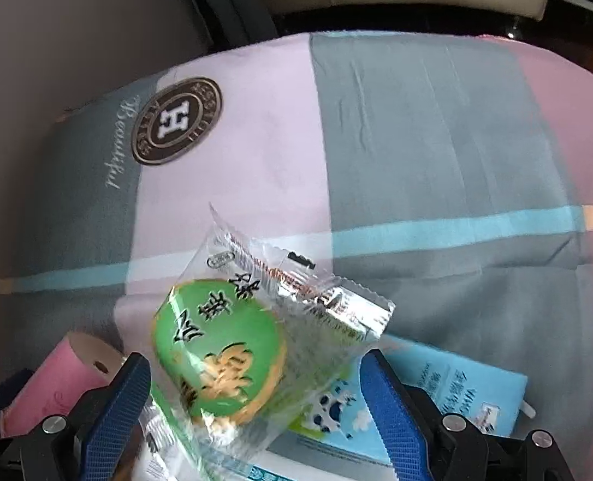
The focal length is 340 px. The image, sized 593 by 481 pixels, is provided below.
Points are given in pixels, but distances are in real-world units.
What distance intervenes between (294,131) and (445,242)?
112mm

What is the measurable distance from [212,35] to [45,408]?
1037 millimetres

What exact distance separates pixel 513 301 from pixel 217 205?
0.582 feet

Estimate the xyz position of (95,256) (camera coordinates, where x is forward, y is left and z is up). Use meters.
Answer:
(0.216, 0.147, -0.009)

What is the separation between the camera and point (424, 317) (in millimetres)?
154

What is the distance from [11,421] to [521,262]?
0.306 meters

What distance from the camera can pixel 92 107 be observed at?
279mm

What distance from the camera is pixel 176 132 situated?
232 millimetres

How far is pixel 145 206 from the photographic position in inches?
8.54

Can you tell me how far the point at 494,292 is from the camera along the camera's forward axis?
14.8cm

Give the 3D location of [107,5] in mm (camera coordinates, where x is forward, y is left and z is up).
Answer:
(465, 347, 480)

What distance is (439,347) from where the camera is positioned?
147 millimetres

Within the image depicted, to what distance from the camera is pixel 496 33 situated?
0.786m

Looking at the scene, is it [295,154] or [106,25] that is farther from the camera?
[106,25]

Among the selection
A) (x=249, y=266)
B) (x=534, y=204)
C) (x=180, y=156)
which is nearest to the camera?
(x=249, y=266)

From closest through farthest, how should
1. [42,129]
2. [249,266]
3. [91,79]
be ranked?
[249,266] → [42,129] → [91,79]

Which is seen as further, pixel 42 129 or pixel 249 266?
pixel 42 129

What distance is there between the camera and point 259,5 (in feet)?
2.395

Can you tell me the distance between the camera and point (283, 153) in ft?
0.663

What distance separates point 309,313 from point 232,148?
137 mm

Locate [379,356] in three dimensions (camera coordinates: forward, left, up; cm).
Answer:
(10.6, -2.9, -3.8)

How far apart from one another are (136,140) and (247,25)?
0.757m
